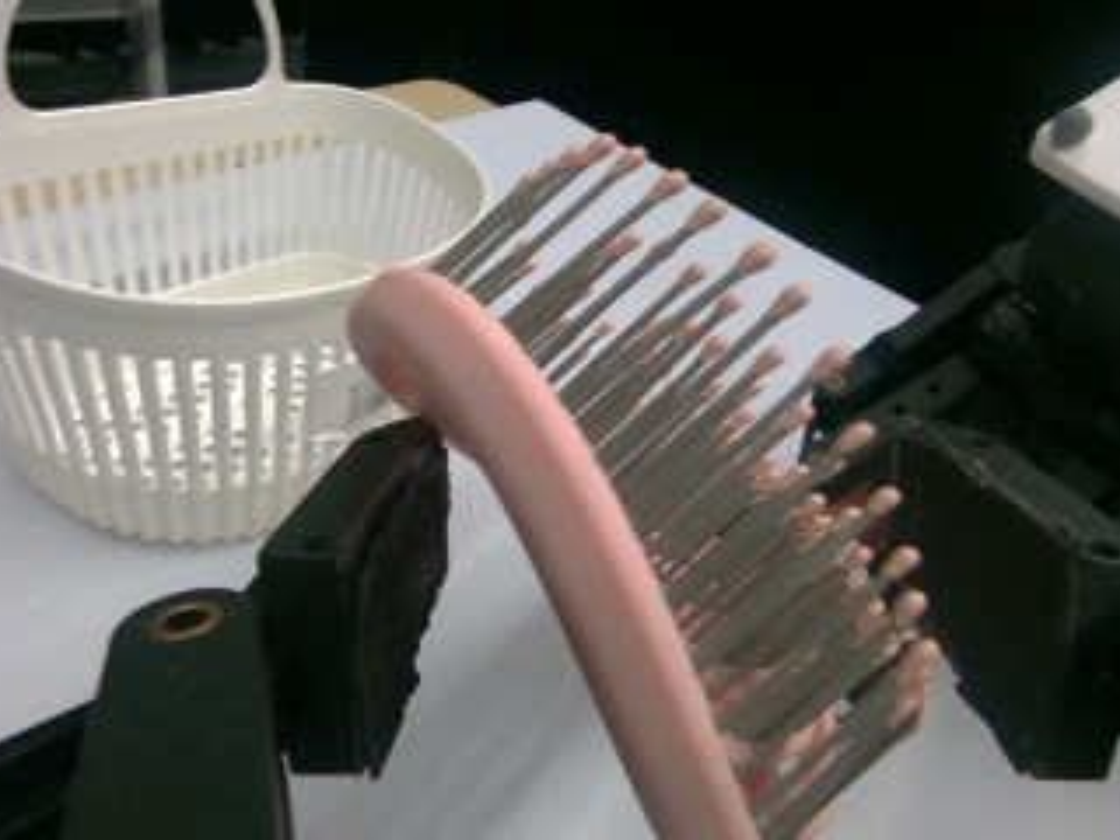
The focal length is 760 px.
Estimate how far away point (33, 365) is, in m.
0.192
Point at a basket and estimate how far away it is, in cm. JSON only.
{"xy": [155, 236], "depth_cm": 26.7}
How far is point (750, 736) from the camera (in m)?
0.078
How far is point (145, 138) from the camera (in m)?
0.242
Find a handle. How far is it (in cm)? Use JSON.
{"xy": [1, 103], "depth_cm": 20.6}
